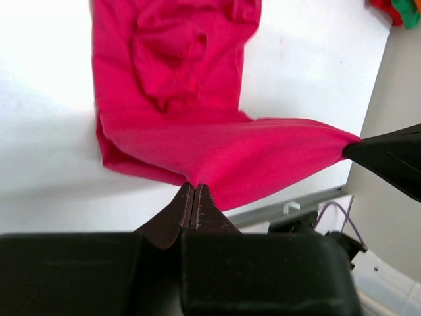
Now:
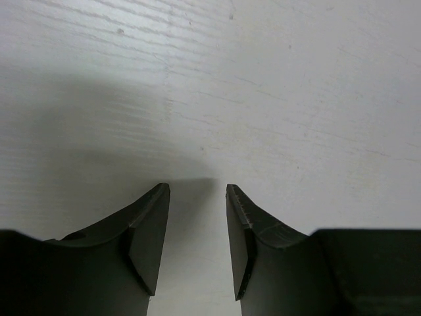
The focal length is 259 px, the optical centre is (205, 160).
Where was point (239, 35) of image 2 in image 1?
out of view
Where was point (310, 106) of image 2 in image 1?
out of view
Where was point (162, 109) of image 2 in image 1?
out of view
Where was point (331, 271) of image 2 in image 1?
on the gripper
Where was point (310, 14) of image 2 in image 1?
out of view
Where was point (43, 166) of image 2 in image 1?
out of view
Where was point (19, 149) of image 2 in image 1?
out of view
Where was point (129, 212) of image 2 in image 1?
on the gripper
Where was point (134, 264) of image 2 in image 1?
on the gripper
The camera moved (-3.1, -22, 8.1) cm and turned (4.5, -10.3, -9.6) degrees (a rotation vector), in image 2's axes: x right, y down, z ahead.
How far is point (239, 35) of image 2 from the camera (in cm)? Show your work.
Match in image 1: out of view, so can't triangulate
Depth by eye ≈ 14.2 cm
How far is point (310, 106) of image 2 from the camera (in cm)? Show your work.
Match in image 1: out of view, so can't triangulate
Depth by eye ≈ 18.0 cm
